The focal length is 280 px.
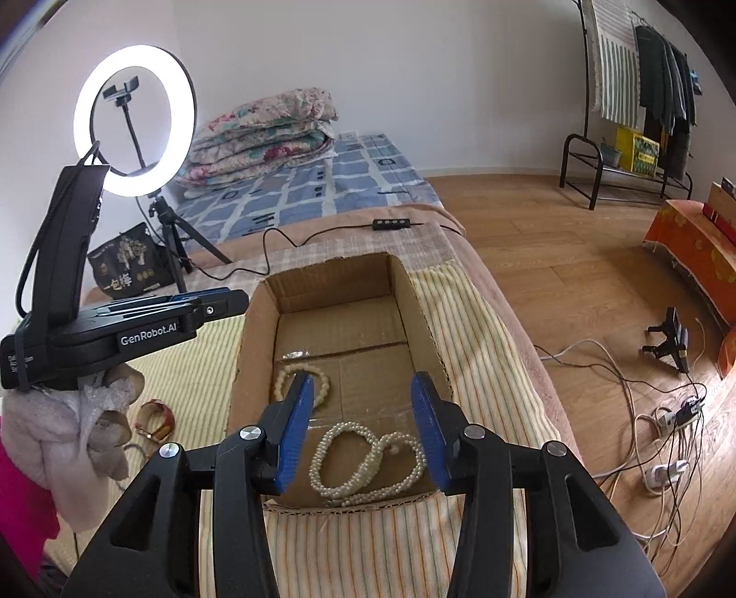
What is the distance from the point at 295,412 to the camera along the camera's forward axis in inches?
3.48

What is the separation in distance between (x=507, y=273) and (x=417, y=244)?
0.564 m

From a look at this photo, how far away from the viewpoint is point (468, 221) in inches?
44.08

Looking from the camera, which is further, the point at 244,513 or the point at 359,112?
the point at 359,112

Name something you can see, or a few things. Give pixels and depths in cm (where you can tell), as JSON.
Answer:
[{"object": "white pearl necklace", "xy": [364, 465]}, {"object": "brown cardboard box", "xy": [258, 322], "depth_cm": 30.1}]

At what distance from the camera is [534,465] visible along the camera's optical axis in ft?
0.199

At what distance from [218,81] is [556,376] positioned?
193.8 cm

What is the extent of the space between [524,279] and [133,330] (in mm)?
960

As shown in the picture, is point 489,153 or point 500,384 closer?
point 500,384

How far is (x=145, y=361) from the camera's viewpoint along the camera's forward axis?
1.128ft

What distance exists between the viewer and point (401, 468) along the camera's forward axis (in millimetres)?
204

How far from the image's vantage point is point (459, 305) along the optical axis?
0.331 meters

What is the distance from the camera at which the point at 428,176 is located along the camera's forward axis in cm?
154.1

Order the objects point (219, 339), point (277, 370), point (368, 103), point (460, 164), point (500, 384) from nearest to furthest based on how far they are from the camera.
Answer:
point (500, 384), point (277, 370), point (219, 339), point (368, 103), point (460, 164)

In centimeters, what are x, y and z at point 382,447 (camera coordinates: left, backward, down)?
(-1.6, -21.1, 11.6)

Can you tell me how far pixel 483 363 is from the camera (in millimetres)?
271

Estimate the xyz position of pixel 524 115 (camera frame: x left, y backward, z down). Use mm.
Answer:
(-990, -1226, -1159)

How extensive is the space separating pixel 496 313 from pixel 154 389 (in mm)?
476
